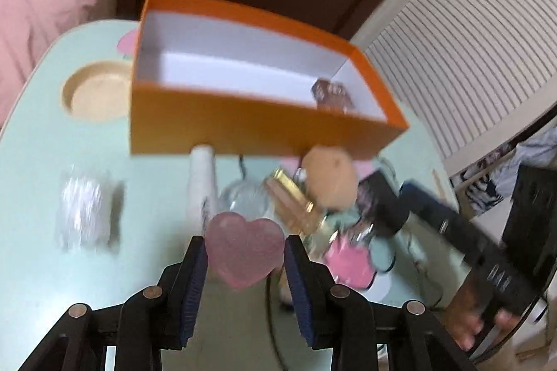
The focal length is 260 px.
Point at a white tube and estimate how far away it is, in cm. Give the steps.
Location: (201, 181)
Endpoints: (187, 190), (217, 190)
Apparent size = 217 - 187 = 30 px
Actual size ≈ 2.0 cm
Depth = focal length * actual size / apparent size = 260 * 2.0 / 30 = 17.3 cm
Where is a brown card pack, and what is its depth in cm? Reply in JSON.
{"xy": [331, 94], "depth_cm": 27.3}
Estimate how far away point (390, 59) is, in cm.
66.2
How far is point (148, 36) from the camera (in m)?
0.203
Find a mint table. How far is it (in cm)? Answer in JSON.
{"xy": [36, 269], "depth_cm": 11.0}
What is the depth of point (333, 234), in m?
0.194
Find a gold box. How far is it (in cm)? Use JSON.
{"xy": [291, 197], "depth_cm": 19.0}
